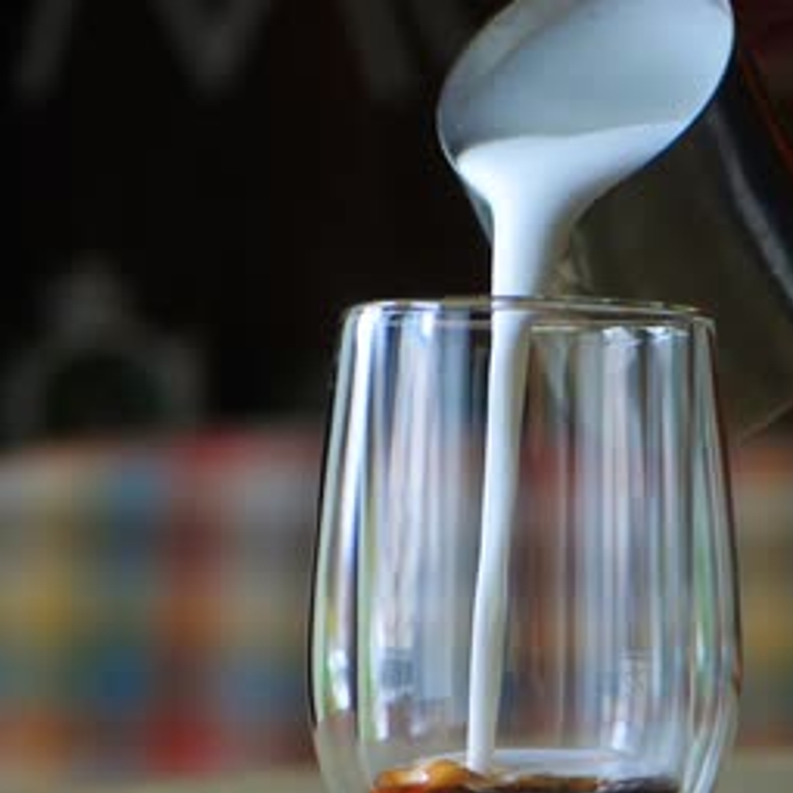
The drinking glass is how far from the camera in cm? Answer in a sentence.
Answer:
Along the camera's viewing axis, the drinking glass is 72.8 cm out.
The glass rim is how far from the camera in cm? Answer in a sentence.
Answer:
Along the camera's viewing axis, the glass rim is 72.7 cm out.
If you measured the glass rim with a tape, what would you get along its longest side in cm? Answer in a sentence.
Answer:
Measured along its longest side, the glass rim is about 7.3 cm.
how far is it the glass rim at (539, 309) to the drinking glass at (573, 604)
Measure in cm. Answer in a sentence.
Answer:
distance from the glass rim at (539, 309) to the drinking glass at (573, 604) is roughly 6.0 cm
